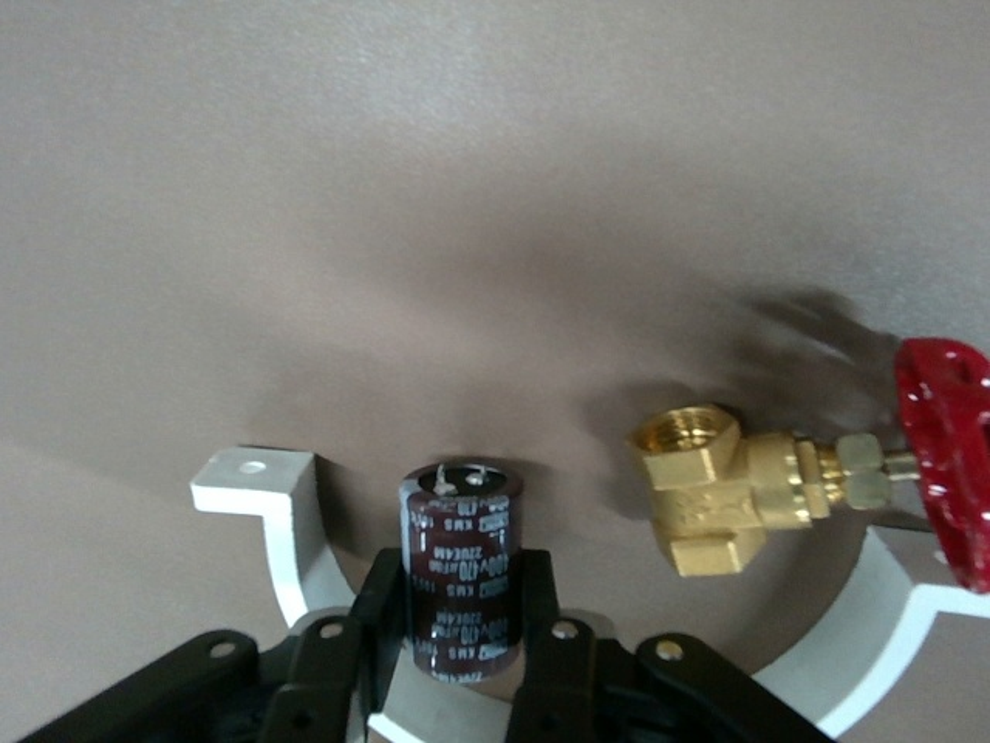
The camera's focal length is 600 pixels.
(1) What displacement of the white curved bracket located at (832, 677), in camera-frame left/right, up/down and forward/back, would make it coincide with the capacitor located at (461, 506)? Report lengths in cm. No need to be exact.
Solution: Left: 9 centimetres, up: 5 centimetres, back: 2 centimetres
(2) Does the capacitor measure less than 1 centimetre in width?
Solution: No
